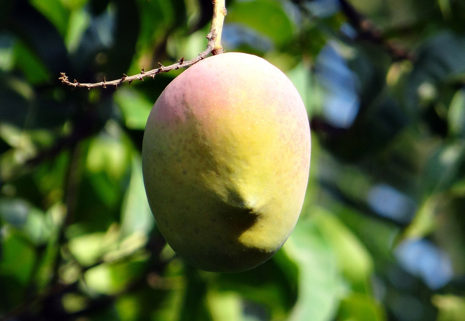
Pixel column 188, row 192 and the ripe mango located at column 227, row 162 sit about 2.2 cm from each other.
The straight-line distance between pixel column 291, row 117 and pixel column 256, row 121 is 2.0 cm.
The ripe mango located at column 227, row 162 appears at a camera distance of 35.7 cm.
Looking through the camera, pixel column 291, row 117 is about 37.0 cm away.
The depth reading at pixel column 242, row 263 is 37.0 cm.
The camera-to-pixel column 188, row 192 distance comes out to 35.6 cm.
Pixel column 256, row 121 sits 35.9 cm from the camera.
